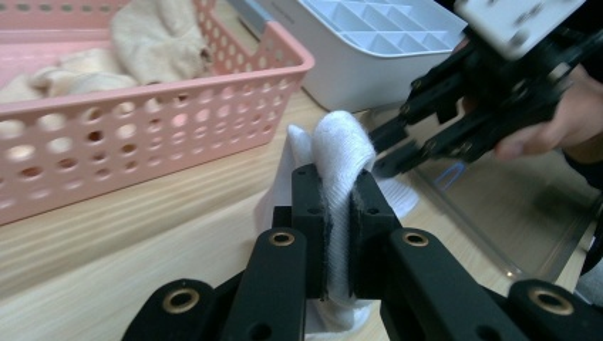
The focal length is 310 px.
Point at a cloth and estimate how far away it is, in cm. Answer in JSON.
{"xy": [164, 54], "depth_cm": 25.0}
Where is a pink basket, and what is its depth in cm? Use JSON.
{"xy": [88, 144], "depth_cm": 15.8}
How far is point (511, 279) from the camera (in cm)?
26.3
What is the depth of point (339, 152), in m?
0.11
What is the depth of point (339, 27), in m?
0.43
